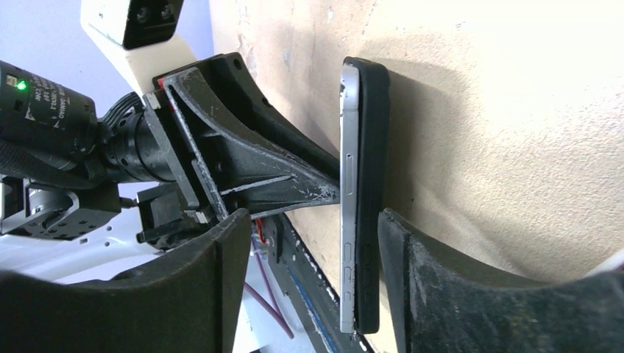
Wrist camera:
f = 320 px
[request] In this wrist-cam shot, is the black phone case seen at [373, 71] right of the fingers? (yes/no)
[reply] Yes.
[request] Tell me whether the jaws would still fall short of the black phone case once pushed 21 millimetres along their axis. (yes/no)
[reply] Yes.
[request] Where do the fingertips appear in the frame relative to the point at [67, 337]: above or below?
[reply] The fingertips appear above the point at [67, 337] in the frame.
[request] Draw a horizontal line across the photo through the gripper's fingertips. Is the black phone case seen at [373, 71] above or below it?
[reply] The black phone case seen at [373, 71] appears above the gripper's fingertips in the photo.
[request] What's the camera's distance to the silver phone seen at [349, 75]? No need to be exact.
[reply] The distance between the lens and the silver phone is 136 millimetres.
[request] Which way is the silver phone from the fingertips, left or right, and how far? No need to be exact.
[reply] Centering the tool tip on the silver phone calls for a sideways translation of 15 millimetres to the right.
